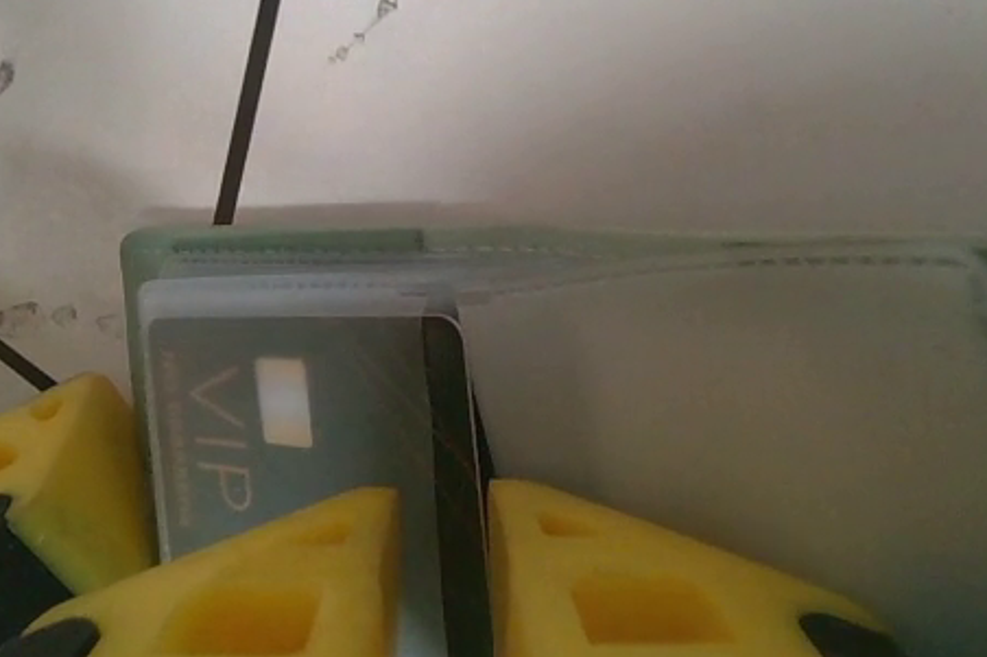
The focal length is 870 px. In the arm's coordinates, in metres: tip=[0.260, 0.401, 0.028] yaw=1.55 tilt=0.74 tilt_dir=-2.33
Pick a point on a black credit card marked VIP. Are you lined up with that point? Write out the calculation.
Black credit card marked VIP: at (282, 431)
Where the gripper would land if lowered vertically: (494, 501)
Offset right in the picture ≈ -0.030 m
Offset up in the picture ≈ 0.005 m
Picture right, in the arm's axes = (cos(yaw), sin(yaw)) = (cos(1.55), sin(1.55)) = (0.021, 1.000)
Picture up, in the arm's axes = (-sin(yaw), cos(yaw)) = (-1.000, 0.021)
Move = offset right × picture right + offset up × picture up = -0.030 × (0.021, 1.000) + 0.005 × (-1.000, 0.021) = (-0.006, -0.030) m
Target = tip + move = (0.260, 0.401) + (-0.006, -0.030) = (0.254, 0.371) m
Length of the move = √((-0.006)² + (-0.030)²) = 0.031 m
Lined up (within 0.02 m)? 0.031 ≥ 0.02, so no
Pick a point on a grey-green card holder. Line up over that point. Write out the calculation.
Grey-green card holder: at (754, 315)
Where the gripper would land if lowered vertically: (494, 501)
Offset right in the picture ≈ 0.030 m
Offset up in the picture ≈ 0.023 m
Picture right, in the arm's axes = (cos(yaw), sin(yaw)) = (cos(1.55), sin(1.55)) = (0.021, 1.000)
Picture up, in the arm's axes = (-sin(yaw), cos(yaw)) = (-1.000, 0.021)
Move = offset right × picture right + offset up × picture up = 0.030 × (0.021, 1.000) + 0.023 × (-1.000, 0.021) = (-0.022, 0.030) m
Target = tip + move = (0.260, 0.401) + (-0.022, 0.030) = (0.238, 0.431) m
Length of the move = √((-0.022)² + 0.030²) = 0.037 m
Lined up before moving (within 0.02 m)? 0.037 ≥ 0.02, so no
